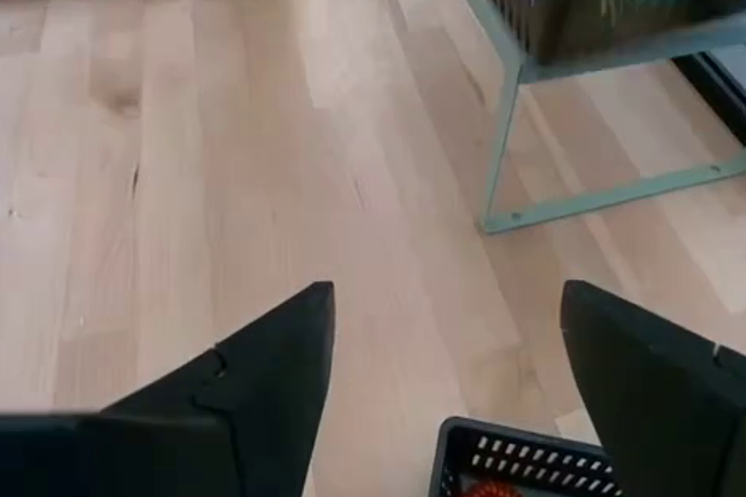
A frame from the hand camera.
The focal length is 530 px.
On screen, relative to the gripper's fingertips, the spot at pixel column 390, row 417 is lower.
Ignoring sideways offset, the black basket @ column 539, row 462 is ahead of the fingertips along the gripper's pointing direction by 4.2 inches.
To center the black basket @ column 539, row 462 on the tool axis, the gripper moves 2.2 inches right and 6.0 inches down.
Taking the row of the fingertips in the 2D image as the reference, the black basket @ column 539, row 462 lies below it.
